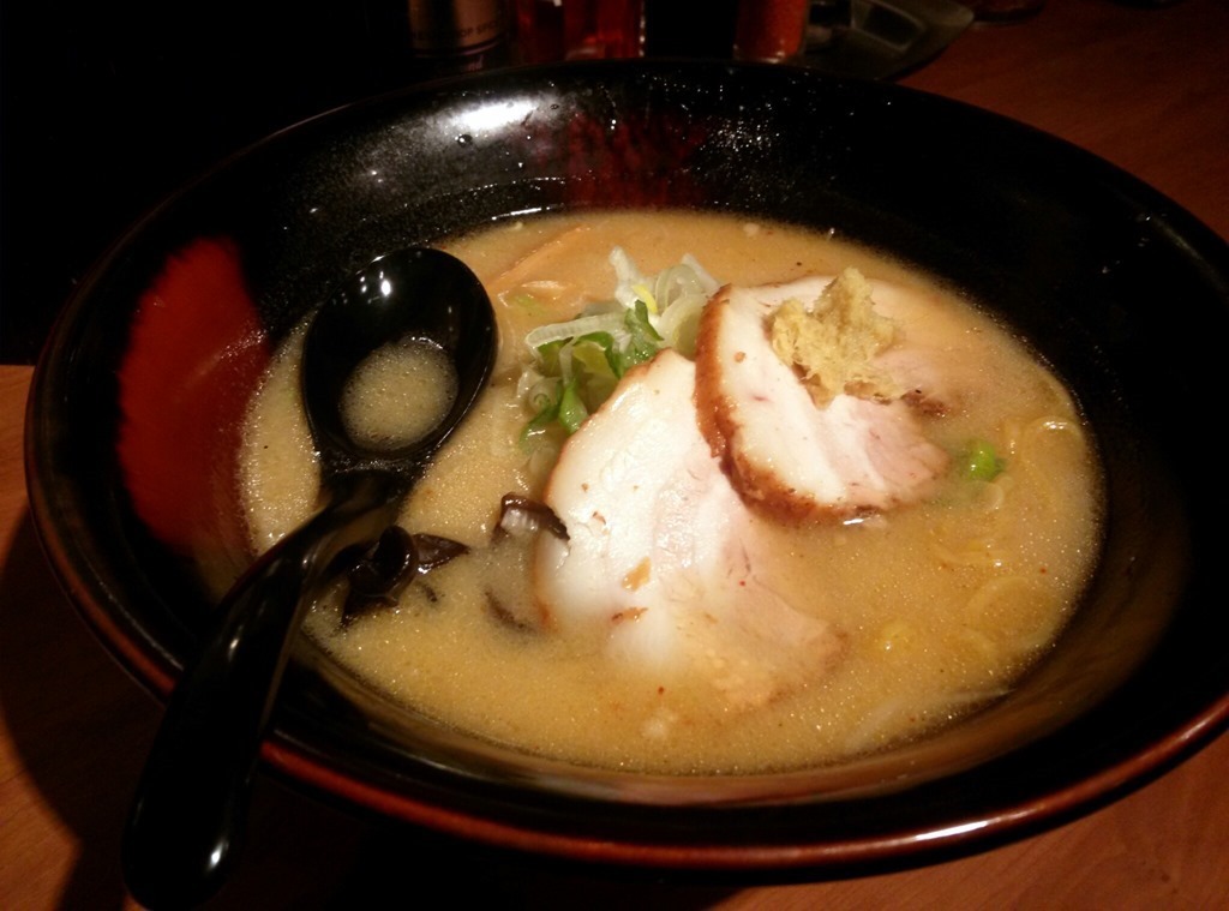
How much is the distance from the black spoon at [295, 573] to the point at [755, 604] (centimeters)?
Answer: My estimate is 10.6 cm.
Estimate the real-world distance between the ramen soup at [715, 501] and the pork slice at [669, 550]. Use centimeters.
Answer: That's roughly 1.9 cm.
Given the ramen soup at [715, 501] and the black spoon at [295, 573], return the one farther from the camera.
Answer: The ramen soup, I'd say.
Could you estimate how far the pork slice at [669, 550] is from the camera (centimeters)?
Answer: The depth is 27.0 cm.
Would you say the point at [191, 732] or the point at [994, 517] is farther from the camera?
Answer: the point at [994, 517]
